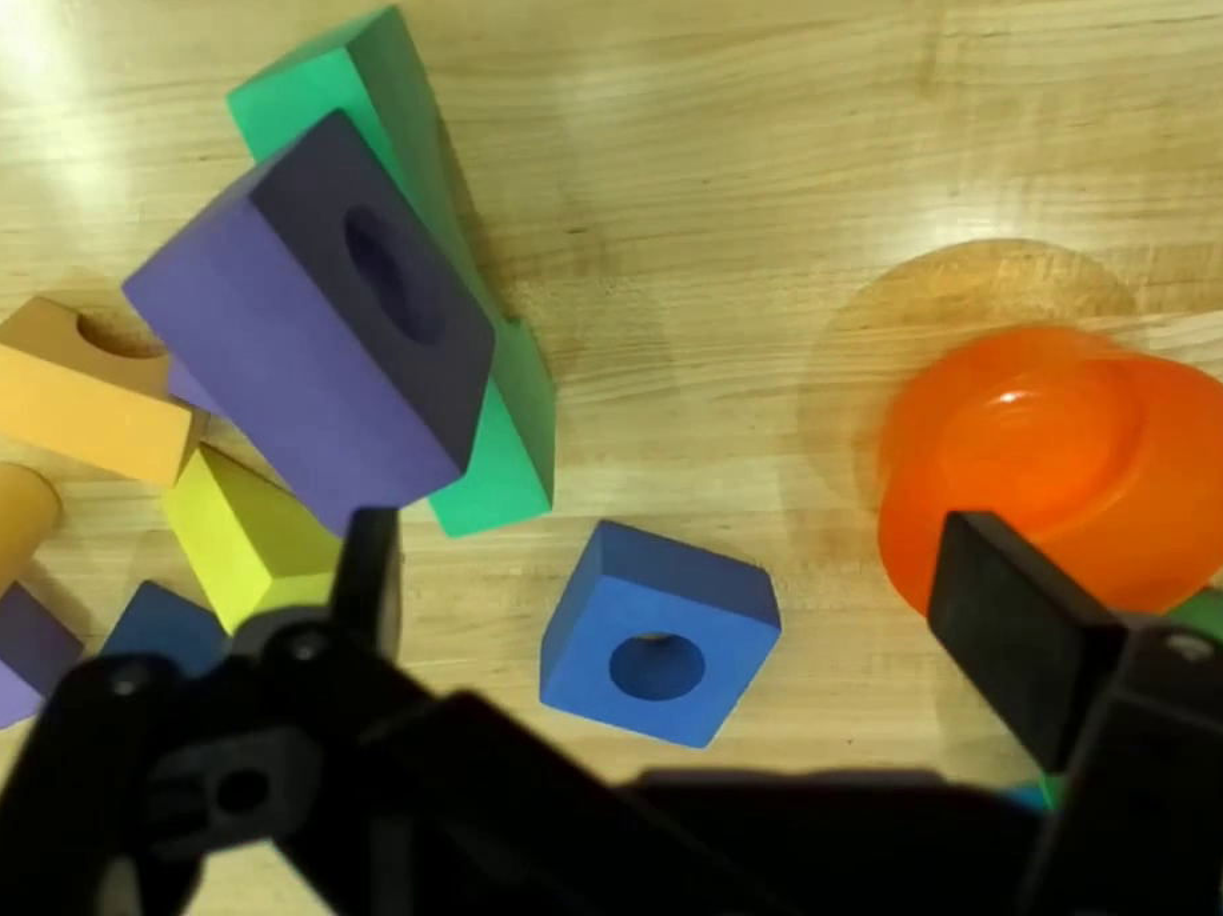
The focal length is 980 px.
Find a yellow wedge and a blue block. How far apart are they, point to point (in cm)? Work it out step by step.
Yellow wedge: pixel (248, 530), depth: about 38.1 cm
Blue block: pixel (667, 610), depth: about 37.9 cm
Difference in the image plane: about 16.6 cm
Depth difference = 38.1 - 37.9 = 0.2 cm
Distance = sqrt(difference in the image plane^2 + depth difference^2) = sqrt(16.6^2 + 0.2^2) = 16.6 cm
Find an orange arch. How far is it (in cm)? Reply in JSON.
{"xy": [82, 416], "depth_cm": 35.2}
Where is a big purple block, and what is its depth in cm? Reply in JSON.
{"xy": [294, 356], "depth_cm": 20.0}
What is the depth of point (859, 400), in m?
0.367
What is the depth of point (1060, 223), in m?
0.326
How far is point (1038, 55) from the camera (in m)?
0.300
